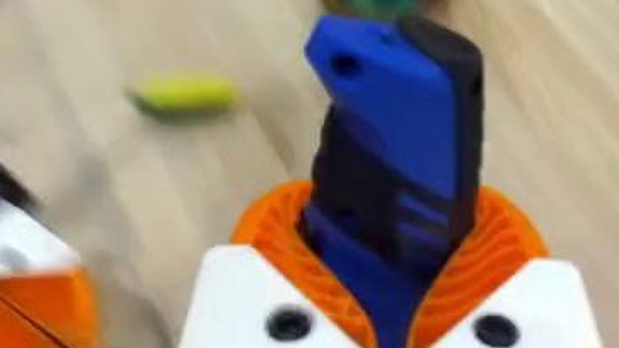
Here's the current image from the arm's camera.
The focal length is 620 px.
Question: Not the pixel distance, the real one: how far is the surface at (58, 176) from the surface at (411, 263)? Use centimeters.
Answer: 46.8 cm

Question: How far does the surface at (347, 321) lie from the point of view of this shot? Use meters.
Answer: 0.125 m

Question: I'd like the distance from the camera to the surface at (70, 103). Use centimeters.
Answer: 59.0 cm

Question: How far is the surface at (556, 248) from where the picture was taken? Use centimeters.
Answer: 52.7 cm

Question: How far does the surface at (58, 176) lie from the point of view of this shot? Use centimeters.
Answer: 56.4 cm

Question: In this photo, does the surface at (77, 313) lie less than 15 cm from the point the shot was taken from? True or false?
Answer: false

